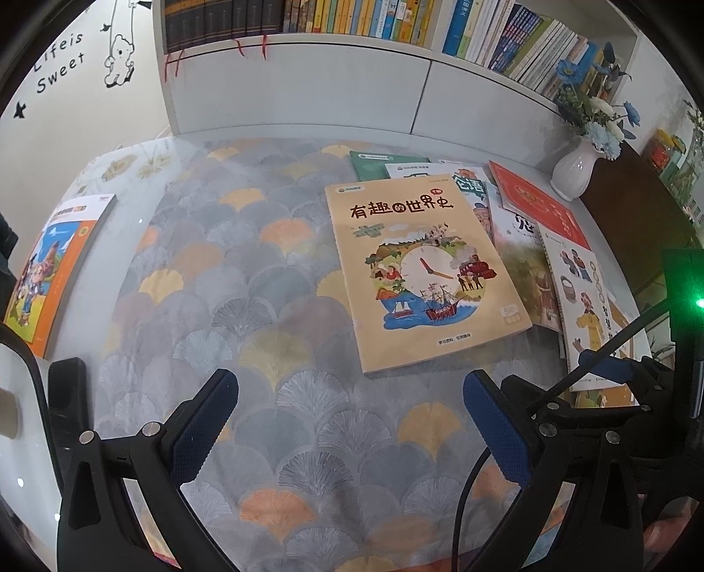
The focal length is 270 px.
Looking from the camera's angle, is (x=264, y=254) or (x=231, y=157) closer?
(x=264, y=254)

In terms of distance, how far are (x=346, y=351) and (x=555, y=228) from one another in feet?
1.177

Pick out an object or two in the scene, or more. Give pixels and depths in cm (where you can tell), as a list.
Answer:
- tablecloth (246,281): 24.1 cm
- orange book (53,268)
- white bookshelf (307,84): 36.3 cm
- red book (536,202): 34.4 cm
- dark cabinet (638,220)

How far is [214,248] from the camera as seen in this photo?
255 millimetres

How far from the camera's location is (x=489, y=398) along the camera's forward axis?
0.267ft

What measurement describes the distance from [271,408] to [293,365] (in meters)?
0.039

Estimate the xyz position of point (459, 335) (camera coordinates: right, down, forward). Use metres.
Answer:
(0.095, 0.036, 0.218)

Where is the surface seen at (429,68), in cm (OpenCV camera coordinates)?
(14.2, -39.7, 34.0)

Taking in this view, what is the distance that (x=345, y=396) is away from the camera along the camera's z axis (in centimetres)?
20.2

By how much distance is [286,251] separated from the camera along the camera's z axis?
10.36 inches

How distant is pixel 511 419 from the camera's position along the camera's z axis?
2.63 inches

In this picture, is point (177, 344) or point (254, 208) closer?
point (177, 344)

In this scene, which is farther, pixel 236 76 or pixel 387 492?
pixel 236 76

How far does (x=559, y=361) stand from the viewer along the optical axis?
23.8 centimetres

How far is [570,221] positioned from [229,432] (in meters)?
0.589

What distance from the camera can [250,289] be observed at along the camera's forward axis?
23.8 centimetres

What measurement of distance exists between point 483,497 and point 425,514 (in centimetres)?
5.6

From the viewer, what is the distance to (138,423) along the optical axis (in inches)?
6.24
